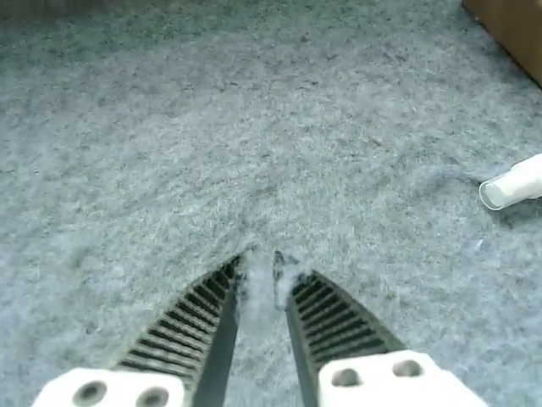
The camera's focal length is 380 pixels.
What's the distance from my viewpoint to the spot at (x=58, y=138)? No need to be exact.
0.25 meters

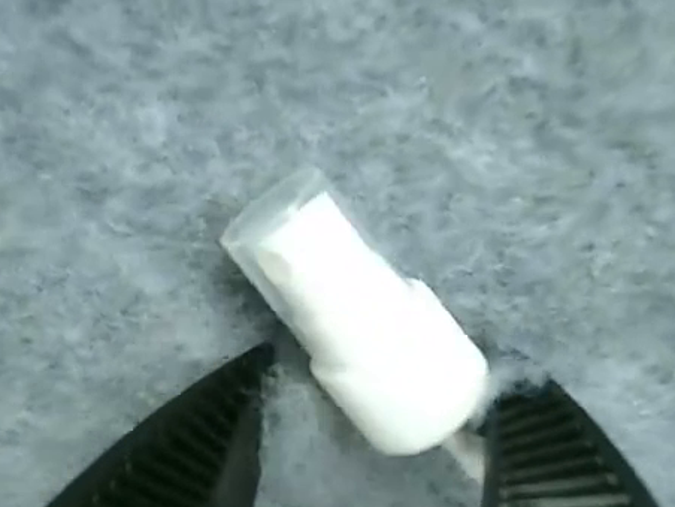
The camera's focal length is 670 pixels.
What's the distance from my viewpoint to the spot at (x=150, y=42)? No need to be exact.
0.08 meters

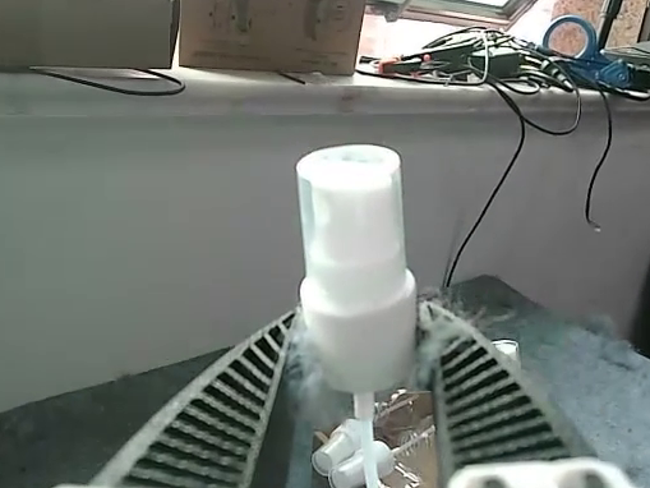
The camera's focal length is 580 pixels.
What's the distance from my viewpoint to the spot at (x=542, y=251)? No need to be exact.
0.88 meters

